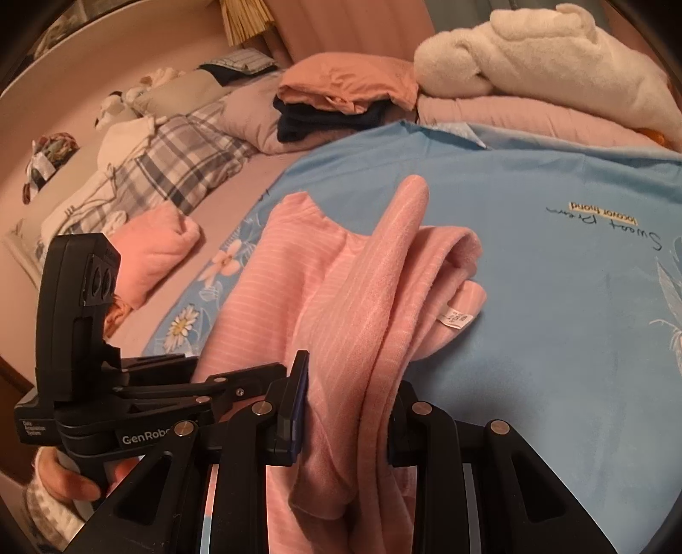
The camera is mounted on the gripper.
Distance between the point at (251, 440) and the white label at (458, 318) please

approx. 4.4 in

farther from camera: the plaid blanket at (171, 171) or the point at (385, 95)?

the plaid blanket at (171, 171)

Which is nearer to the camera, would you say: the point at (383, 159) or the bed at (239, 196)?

the point at (383, 159)

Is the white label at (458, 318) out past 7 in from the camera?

no

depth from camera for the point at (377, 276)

approx. 3.6 in

